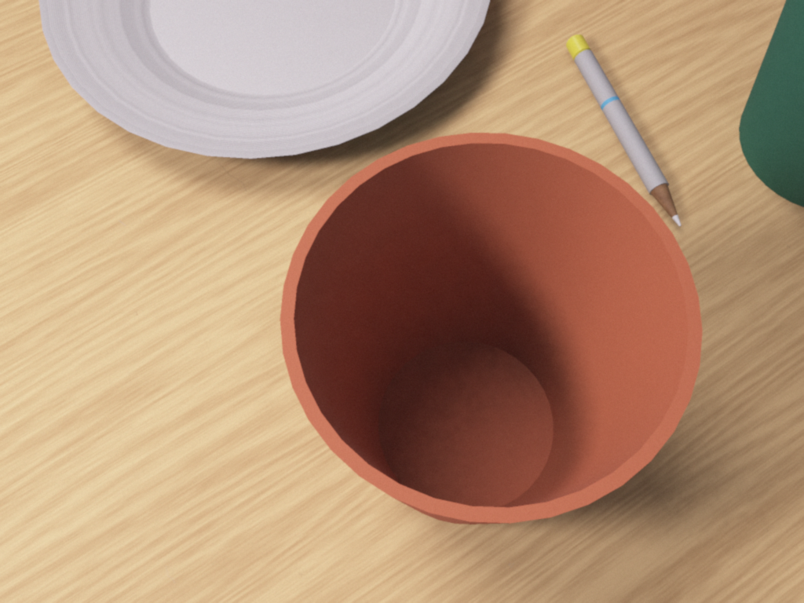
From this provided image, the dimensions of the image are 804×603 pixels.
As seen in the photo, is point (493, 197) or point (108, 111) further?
point (108, 111)

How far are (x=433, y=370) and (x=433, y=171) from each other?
0.094m

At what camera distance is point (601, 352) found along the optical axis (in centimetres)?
22.4

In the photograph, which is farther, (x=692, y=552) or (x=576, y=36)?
(x=576, y=36)

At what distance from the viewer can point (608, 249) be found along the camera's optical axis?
20.2 centimetres

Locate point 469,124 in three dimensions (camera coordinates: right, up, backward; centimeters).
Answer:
(2.6, 7.0, -31.9)

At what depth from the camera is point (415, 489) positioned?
26.0cm

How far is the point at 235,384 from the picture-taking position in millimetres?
279

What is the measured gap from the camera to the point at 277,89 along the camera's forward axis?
1.059ft

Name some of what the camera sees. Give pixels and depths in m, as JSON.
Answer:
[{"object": "cup", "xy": [491, 328], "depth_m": 0.269}]

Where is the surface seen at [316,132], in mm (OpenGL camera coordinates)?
(-31, 62, -299)

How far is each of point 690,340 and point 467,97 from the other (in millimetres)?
180

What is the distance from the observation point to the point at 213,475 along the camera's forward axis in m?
0.267

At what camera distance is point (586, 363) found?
235mm

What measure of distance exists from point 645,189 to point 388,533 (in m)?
0.158

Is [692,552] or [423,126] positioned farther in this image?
[423,126]

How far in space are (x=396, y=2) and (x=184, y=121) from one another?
103 millimetres

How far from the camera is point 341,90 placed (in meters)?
0.316
